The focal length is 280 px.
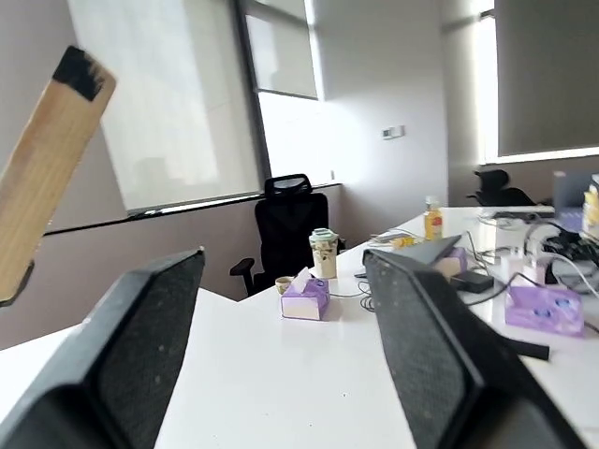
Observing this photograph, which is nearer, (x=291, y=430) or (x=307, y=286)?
(x=291, y=430)

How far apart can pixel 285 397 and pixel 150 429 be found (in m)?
0.426

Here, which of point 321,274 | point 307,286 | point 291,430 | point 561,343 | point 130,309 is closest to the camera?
point 130,309

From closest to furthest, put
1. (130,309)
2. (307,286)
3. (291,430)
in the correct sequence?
1. (130,309)
2. (291,430)
3. (307,286)

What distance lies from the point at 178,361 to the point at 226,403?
429 millimetres

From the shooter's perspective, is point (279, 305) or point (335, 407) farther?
point (279, 305)

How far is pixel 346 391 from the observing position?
1.448ft

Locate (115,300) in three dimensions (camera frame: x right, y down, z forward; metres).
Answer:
(-0.041, 0.014, 0.066)

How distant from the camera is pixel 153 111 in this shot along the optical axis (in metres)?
1.548

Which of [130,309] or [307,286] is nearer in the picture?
[130,309]

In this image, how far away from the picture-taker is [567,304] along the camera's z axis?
510mm

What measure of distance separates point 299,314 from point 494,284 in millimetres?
500

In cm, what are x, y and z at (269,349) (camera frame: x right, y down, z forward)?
(-4.5, 21.9, 57.5)

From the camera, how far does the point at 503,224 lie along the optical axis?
1280 millimetres

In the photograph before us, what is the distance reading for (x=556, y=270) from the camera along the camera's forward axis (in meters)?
0.653

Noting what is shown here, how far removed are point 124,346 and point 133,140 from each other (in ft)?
5.623

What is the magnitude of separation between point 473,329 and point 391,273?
0.079 ft

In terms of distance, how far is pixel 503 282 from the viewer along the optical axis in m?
0.721

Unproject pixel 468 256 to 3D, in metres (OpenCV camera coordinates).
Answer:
(0.575, 0.051, 0.925)

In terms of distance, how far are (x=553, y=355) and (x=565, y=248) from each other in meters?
0.303

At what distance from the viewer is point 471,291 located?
0.703 metres

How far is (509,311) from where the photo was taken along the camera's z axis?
1.856 ft

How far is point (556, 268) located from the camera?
653 mm
